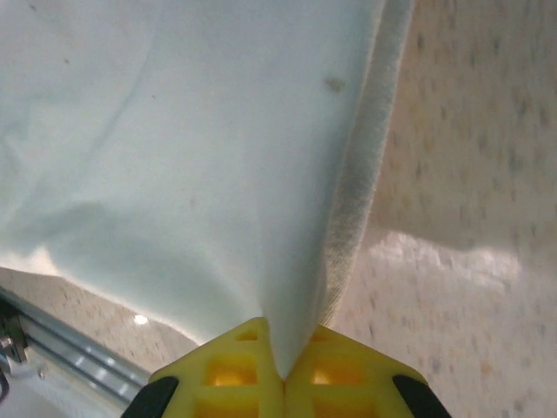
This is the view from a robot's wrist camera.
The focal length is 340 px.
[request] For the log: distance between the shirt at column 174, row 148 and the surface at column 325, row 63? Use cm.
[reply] About 7.2 cm apart.
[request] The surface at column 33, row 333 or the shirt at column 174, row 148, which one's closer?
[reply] The shirt at column 174, row 148, it seems.
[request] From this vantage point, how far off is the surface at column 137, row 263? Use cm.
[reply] I'd say 17.8 cm.
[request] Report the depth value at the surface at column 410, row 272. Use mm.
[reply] Roughly 123 mm.
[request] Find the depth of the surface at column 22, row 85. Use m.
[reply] I'd estimate 0.167 m.
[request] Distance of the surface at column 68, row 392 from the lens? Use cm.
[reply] 32.8 cm from the camera.
